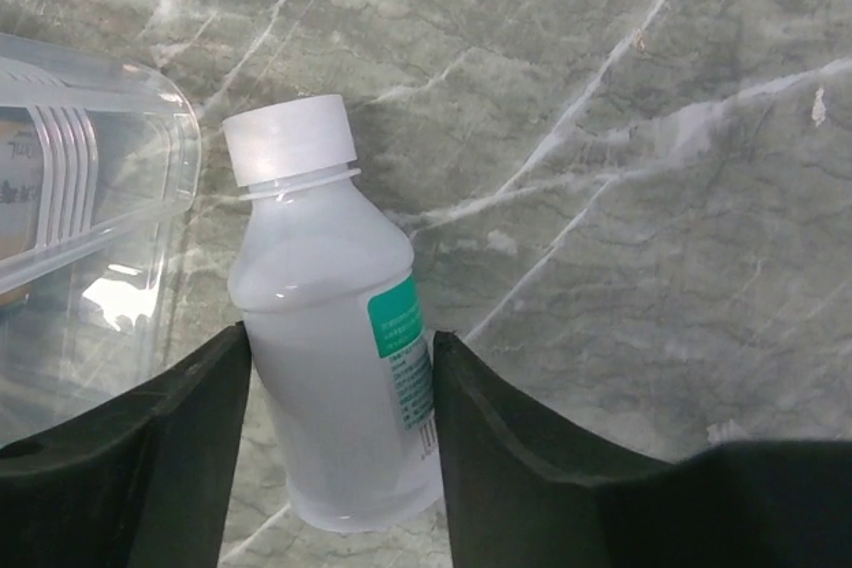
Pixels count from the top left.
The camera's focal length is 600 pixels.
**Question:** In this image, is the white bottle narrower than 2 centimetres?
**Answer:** Nope

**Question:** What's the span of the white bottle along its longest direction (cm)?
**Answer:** 9.9

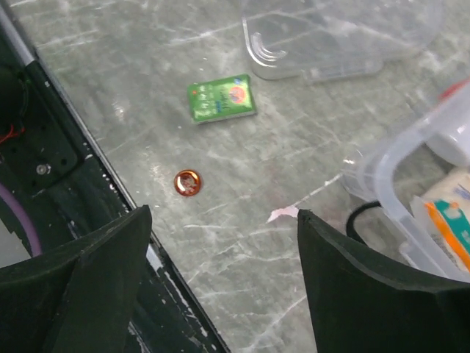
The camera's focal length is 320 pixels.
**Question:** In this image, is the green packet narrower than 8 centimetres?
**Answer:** Yep

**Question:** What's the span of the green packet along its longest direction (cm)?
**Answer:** 5.8

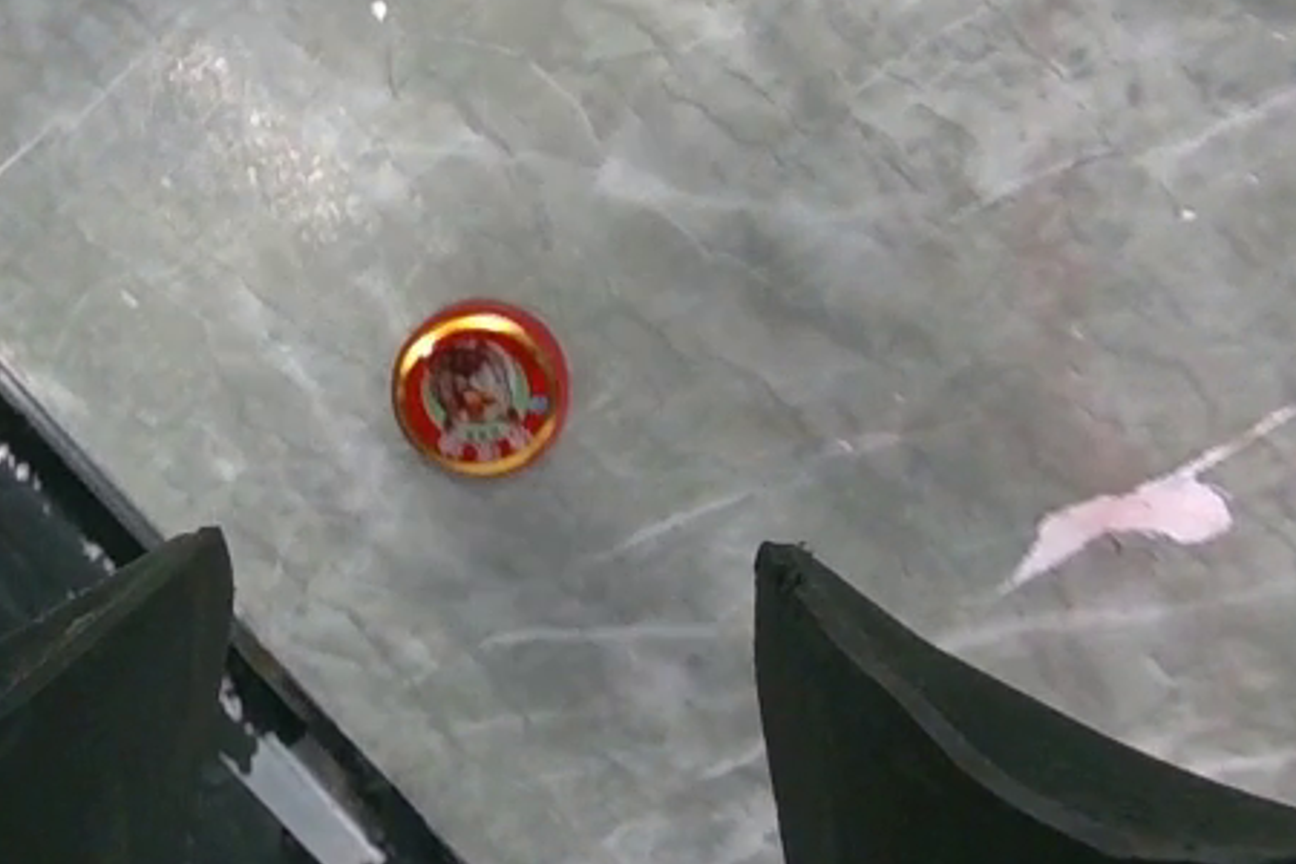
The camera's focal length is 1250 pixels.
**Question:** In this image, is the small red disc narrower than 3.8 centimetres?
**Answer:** Yep

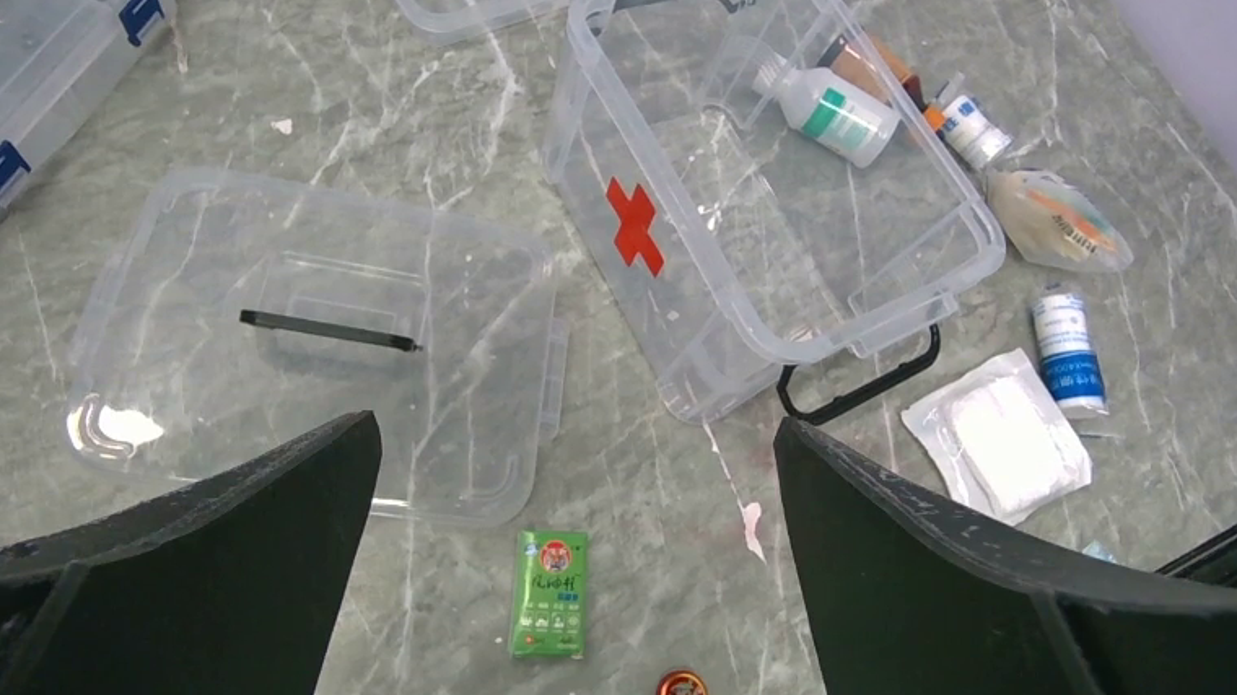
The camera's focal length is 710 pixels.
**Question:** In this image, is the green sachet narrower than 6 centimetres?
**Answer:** Yep

